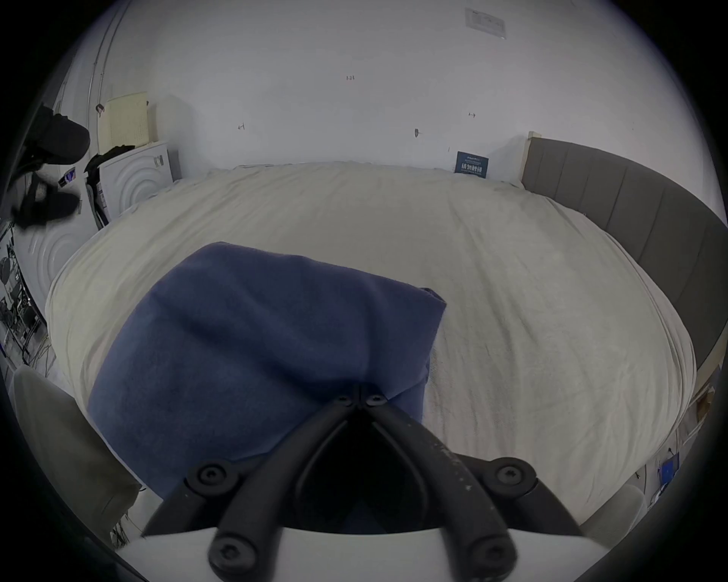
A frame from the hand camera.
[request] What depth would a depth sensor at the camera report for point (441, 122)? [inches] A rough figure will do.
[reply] 32 inches
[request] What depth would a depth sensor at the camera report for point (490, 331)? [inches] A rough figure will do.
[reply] 6 inches
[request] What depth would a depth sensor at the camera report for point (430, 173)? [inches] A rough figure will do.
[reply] 29 inches
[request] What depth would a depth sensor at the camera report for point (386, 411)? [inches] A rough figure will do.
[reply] 3 inches
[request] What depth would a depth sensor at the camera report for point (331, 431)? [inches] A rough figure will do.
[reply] 3 inches
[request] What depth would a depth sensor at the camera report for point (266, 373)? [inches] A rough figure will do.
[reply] 4 inches
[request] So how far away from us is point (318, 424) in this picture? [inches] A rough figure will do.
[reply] 3 inches
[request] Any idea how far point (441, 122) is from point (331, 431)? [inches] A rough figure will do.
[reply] 48 inches
